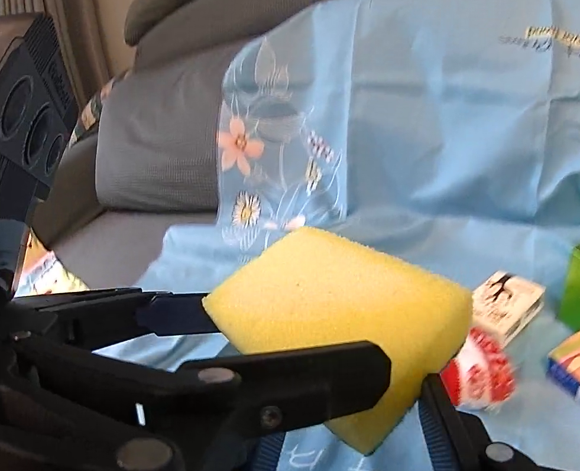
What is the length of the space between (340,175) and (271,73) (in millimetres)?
209

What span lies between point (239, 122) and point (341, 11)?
0.236 meters

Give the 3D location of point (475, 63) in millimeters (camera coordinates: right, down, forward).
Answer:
(207, -217, 359)

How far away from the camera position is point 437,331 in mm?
97

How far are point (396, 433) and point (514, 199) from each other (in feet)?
1.015

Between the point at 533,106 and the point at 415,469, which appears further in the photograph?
the point at 533,106

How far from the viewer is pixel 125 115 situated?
80.3 cm

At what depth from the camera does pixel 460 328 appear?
99mm

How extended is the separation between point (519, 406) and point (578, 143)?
11.90 inches

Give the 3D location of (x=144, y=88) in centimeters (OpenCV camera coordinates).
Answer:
(-36.0, -35.9, 77.9)

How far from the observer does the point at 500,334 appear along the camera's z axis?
22.7 cm

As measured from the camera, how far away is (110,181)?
838mm

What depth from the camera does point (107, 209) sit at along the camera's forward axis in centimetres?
91.7

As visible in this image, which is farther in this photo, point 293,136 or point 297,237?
point 293,136

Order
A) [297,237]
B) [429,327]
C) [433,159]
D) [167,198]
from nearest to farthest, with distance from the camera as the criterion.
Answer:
1. [429,327]
2. [297,237]
3. [433,159]
4. [167,198]

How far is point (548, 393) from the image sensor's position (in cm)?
18.3

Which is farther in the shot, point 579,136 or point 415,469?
point 579,136

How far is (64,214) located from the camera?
35.43 inches

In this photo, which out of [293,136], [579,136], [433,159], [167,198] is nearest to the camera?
[579,136]

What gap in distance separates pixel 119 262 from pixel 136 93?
45.0cm

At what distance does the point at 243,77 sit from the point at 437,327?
557 millimetres

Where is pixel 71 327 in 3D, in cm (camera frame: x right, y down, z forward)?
(-8.0, 2.9, 11.0)

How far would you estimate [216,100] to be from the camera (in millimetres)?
601
